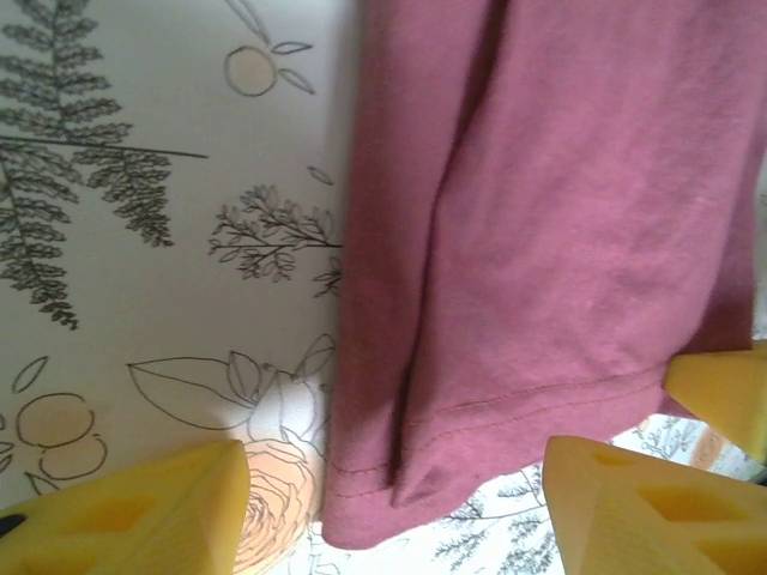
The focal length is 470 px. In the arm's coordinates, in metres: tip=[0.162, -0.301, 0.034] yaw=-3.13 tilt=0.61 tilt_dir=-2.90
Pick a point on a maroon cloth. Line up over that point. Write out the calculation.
Maroon cloth: pixel (557, 155)
Going straight down, the gripper lands at: (364, 428)
Gap right in the picture: about 0.058 m
Gap up in the picture: about 0.056 m
Picture right, in the arm's axes = (cos(yaw), sin(yaw)) = (cos(-3.13), sin(-3.13)) = (-1.000, -0.012)
Picture up, in the arm's axes = (-sin(yaw), cos(yaw)) = (0.012, -1.000)
Move = gap right * picture right + gap up * picture up = 0.058 * (-1.000, -0.012) + 0.056 * (0.012, -1.000) = (-0.057, -0.057) m
New position = tip + move = (0.162, -0.301) + (-0.057, -0.057) = (0.105, -0.358) m
Distance to move = sqrt((-0.057)^2 + (-0.057)^2) = 0.081 m
Already lined up (within 0.02 m)? 0.081 >= 0.02, so no
